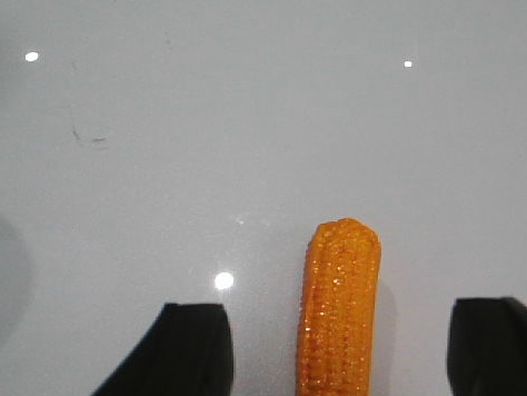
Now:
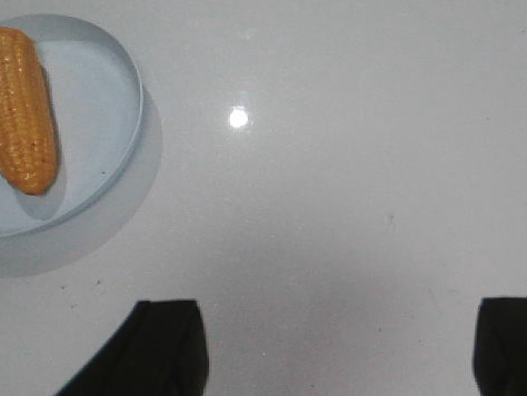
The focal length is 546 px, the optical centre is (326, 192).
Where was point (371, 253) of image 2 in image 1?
out of view
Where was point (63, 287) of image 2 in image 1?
out of view
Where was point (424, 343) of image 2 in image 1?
out of view
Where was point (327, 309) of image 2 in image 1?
out of view
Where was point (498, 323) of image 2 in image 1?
on the gripper
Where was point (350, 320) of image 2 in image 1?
out of view
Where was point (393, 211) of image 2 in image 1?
out of view
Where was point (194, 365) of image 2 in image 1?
on the gripper
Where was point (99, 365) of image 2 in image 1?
on the gripper
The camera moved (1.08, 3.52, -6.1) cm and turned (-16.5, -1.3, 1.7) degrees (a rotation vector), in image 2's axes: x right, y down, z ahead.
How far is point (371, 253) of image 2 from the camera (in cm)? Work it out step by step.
In image 1: out of view, so can't triangulate
Depth ≈ 36.5 cm
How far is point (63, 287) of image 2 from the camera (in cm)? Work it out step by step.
In image 1: out of view, so can't triangulate
Depth ≈ 36.5 cm
